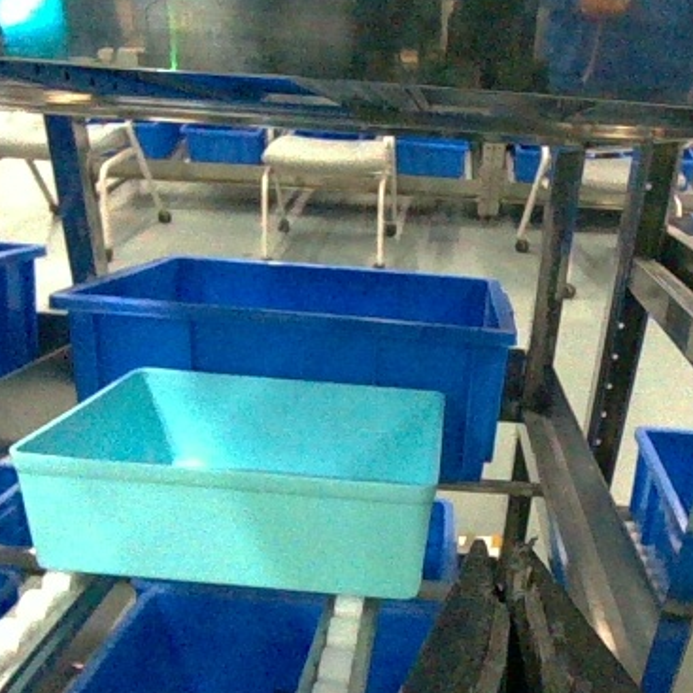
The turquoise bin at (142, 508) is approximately 31.8 cm in width.
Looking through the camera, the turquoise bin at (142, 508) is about 57.9 cm away.
